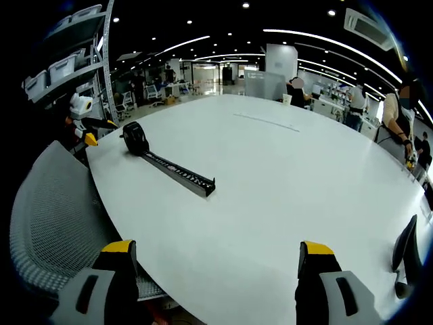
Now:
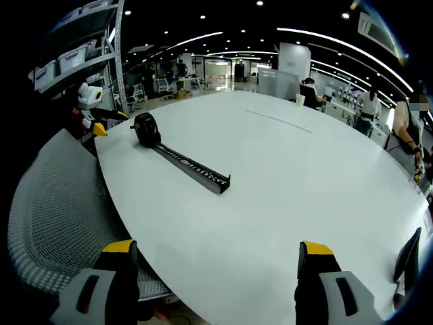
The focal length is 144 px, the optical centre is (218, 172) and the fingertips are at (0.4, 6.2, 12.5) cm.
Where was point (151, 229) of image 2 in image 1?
[143, 234]
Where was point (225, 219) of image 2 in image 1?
[213, 221]
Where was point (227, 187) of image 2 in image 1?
[212, 190]
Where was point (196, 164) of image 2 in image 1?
[182, 169]
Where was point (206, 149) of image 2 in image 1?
[193, 155]
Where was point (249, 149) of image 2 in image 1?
[235, 152]
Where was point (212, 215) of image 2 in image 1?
[199, 218]
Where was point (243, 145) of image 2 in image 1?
[229, 149]
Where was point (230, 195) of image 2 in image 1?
[216, 198]
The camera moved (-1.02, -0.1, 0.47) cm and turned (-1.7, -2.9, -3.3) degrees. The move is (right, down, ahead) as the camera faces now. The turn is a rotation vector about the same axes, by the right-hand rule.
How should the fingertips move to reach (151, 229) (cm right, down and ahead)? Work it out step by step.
Match in image 1: (143, 234)
Lens distortion: too large to triangulate
Estimated depth ≈ 17.2 cm
Right of the camera ≈ -9.3 cm
Down from the camera ≈ 7.9 cm
Offset = (right, down, depth) - fingertips = (-9.3, 7.9, 17.2) - (0.4, 6.2, 12.5) = (-9.7, 1.7, 4.7) cm
Between the fingers? no
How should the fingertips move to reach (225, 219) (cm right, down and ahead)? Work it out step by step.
Match in image 1: (213, 221)
Lens distortion: small
Without the rotation = (213, 221) rotated by (1.7, 2.9, 3.3) degrees = (218, 216)
Disparity in x = 218 - 225 = -7 px, too small to triangulate
Estimated depth ≈ 18.8 cm
Right of the camera ≈ 1.0 cm
Down from the camera ≈ 6.5 cm
Offset = (right, down, depth) - fingertips = (1.0, 6.5, 18.8) - (0.4, 6.2, 12.5) = (0.6, 0.3, 6.3) cm
Between the fingers? no
